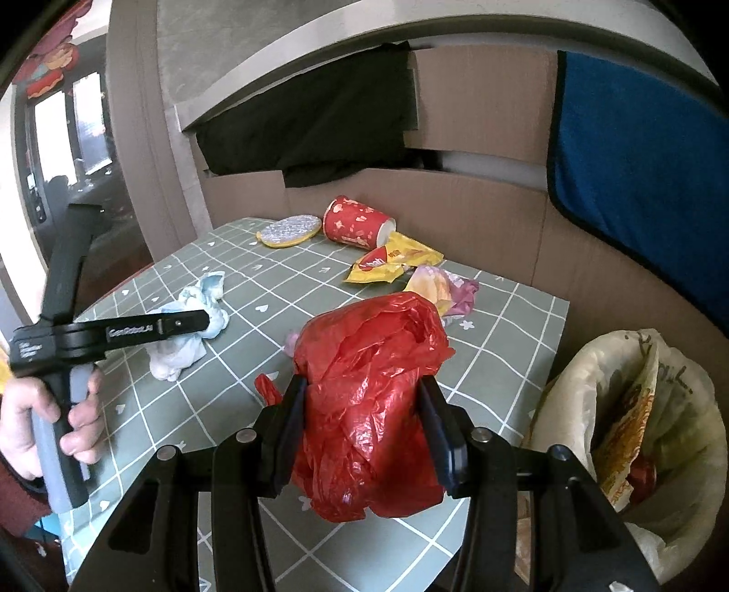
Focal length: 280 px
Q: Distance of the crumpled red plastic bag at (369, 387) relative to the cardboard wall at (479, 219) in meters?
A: 0.265 m
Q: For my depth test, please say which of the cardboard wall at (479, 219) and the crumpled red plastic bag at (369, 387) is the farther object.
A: The cardboard wall
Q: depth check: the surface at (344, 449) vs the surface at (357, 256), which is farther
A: The surface at (357, 256)
